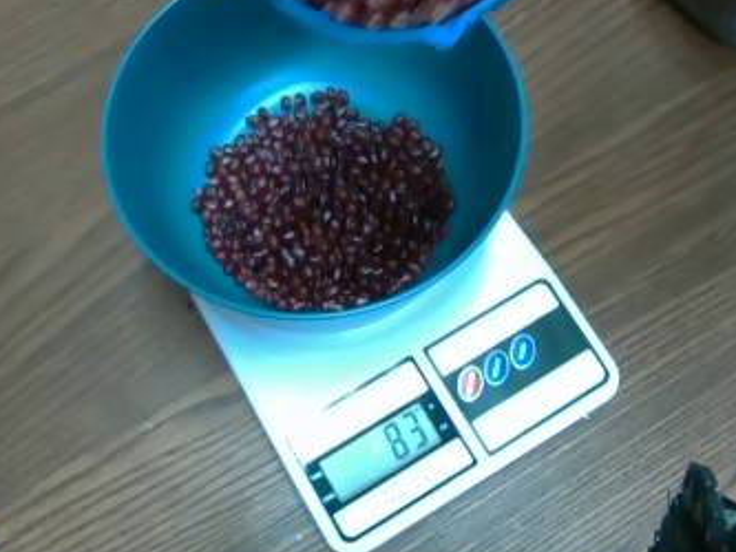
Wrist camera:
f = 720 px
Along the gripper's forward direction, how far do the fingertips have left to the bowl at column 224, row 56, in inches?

around 10.5 inches

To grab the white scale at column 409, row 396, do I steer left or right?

right

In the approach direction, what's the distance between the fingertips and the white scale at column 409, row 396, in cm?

around 19.5 centimetres

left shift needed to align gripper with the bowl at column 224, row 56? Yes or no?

yes

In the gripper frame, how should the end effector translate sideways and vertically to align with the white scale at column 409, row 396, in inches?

right: 1.4 inches; down: 4.8 inches

